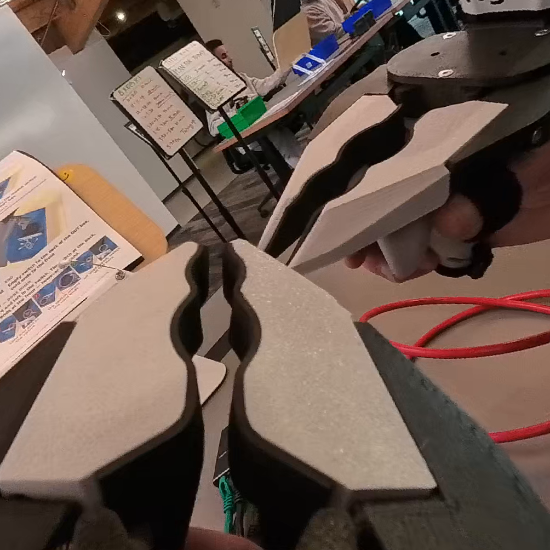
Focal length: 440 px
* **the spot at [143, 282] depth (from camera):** 10.3 cm.
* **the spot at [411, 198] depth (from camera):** 16.1 cm.
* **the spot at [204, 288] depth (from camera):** 12.2 cm.
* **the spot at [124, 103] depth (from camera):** 163.6 cm.
